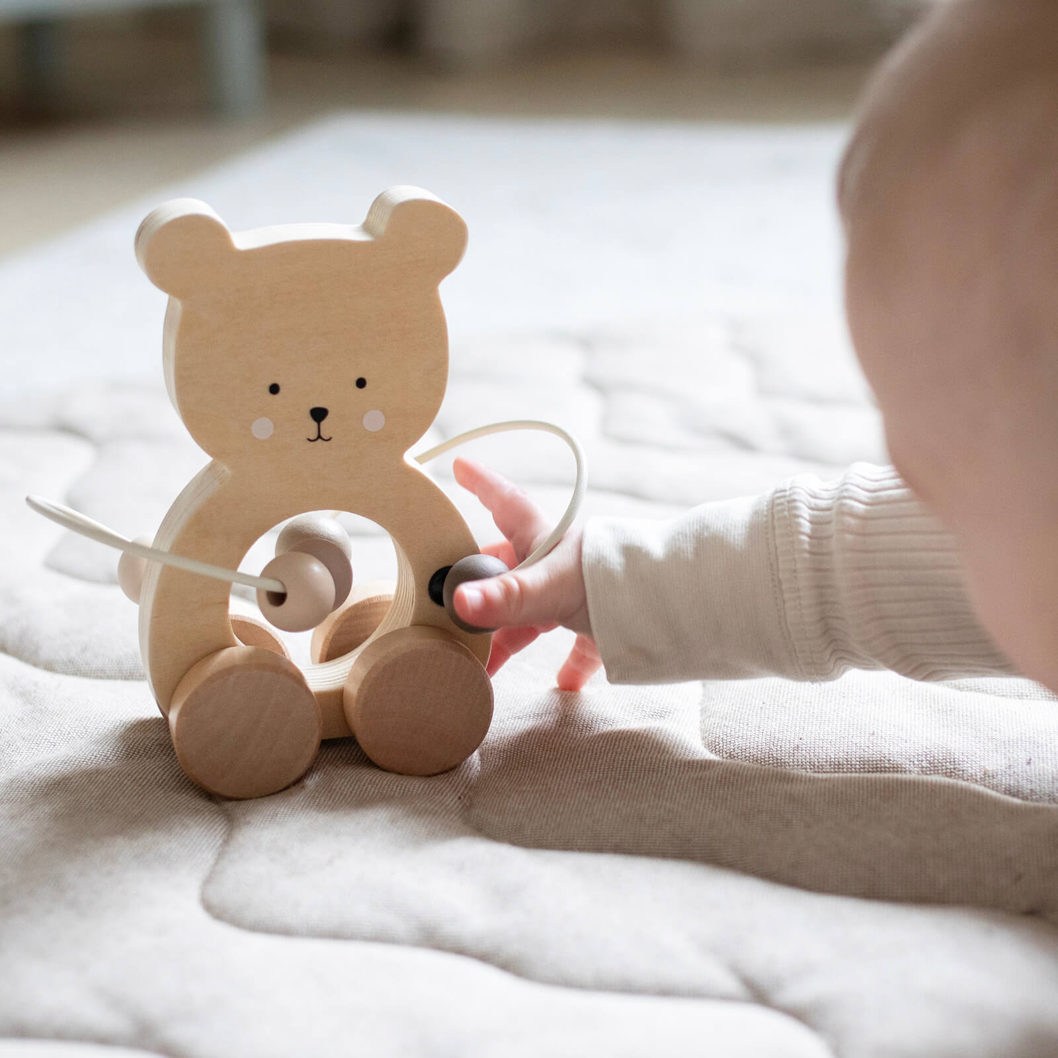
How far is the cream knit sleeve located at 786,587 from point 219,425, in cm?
16.0 centimetres

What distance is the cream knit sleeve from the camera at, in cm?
52.8 centimetres

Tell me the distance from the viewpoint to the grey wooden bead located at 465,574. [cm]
50.6 centimetres

